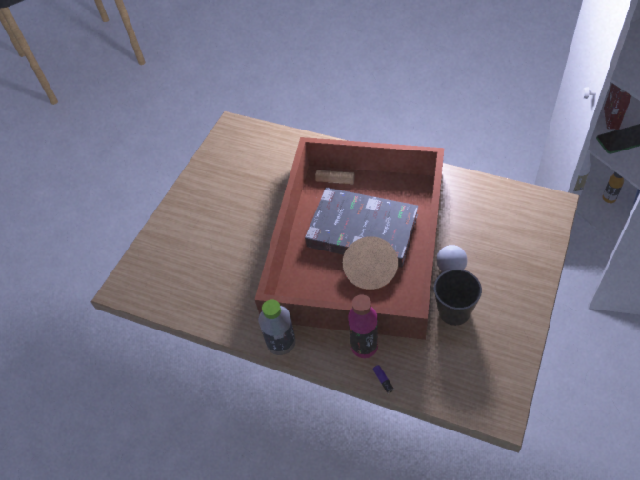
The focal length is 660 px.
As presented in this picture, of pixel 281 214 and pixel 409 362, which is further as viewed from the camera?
pixel 281 214

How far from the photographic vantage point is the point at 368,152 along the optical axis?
1.36 m

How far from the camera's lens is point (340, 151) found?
4.508 ft

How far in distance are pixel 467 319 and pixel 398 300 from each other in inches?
5.10

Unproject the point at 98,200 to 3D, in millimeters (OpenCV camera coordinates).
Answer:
(-766, -137, 2316)

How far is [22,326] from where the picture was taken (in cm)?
203.4

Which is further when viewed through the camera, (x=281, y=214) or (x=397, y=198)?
(x=397, y=198)

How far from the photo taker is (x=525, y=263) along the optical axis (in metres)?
1.23

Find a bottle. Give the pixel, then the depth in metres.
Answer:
[363, 328], 1.061 metres

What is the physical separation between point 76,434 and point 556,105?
5.375 ft

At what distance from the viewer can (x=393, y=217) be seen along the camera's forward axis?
4.214ft

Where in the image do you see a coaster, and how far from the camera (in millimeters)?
[370,263], 1226 millimeters

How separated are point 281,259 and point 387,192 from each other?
272 millimetres

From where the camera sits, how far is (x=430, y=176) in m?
1.38

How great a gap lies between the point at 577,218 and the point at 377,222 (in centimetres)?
108.4

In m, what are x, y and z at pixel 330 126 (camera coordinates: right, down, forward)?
(0.041, -0.423, 2.439)

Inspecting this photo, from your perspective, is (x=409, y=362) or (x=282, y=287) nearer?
(x=409, y=362)

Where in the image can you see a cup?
(456, 294)

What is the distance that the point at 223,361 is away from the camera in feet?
6.24

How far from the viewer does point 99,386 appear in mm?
1891

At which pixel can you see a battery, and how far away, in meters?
[383, 379], 1.104 meters
